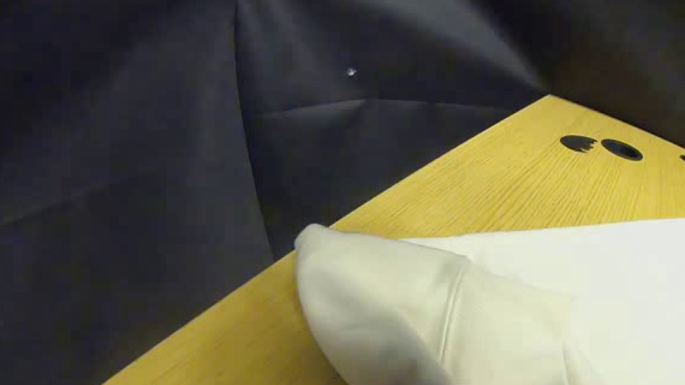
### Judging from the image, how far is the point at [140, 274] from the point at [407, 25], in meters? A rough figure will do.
0.53

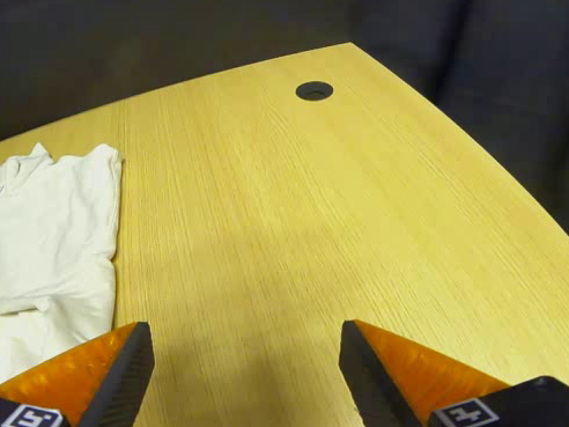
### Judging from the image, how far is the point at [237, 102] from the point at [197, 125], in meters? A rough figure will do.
0.07

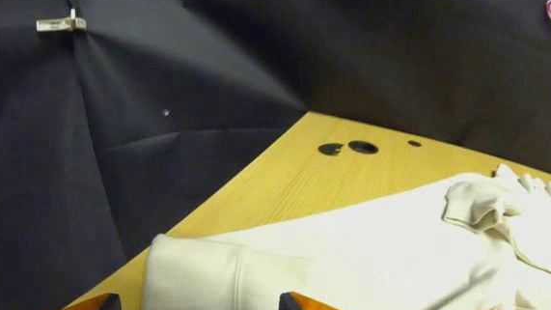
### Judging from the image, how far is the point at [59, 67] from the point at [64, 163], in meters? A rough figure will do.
0.19

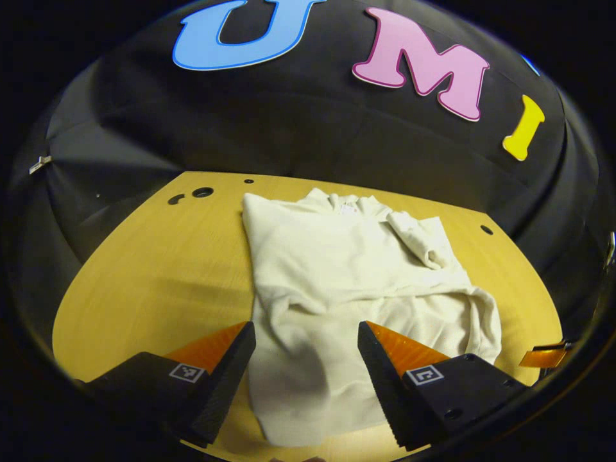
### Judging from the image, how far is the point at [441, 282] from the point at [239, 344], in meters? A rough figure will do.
0.28

